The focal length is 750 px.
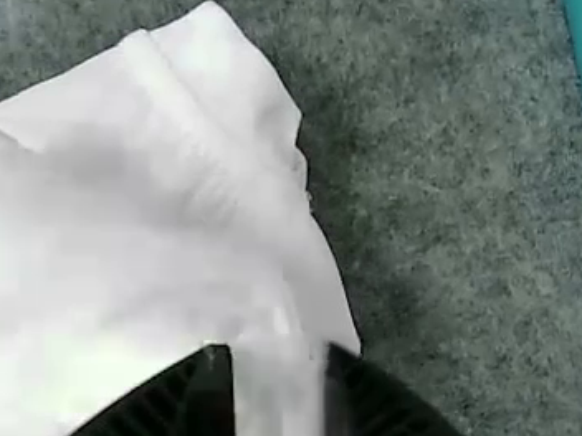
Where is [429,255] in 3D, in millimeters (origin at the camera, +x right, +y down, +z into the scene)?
(42, 11, 229)

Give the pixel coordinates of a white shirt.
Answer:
(20,255)

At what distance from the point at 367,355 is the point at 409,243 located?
36 mm

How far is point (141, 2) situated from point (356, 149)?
78 millimetres

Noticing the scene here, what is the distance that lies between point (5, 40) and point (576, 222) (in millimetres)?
180

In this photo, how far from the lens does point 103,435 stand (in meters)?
0.105

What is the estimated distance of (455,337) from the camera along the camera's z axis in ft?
0.743

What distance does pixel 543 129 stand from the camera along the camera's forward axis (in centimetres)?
23.5

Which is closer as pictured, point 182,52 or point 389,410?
point 389,410

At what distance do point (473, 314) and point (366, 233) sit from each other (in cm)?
4.1

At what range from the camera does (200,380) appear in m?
0.122

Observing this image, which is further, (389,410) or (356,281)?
(356,281)

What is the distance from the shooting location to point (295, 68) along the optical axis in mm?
230

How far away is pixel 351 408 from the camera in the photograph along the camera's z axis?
0.369 ft

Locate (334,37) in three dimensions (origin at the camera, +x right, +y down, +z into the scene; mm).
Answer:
(13, -55, 233)

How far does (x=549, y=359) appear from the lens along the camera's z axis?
230 millimetres

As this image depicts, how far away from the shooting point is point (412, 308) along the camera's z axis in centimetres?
22.6
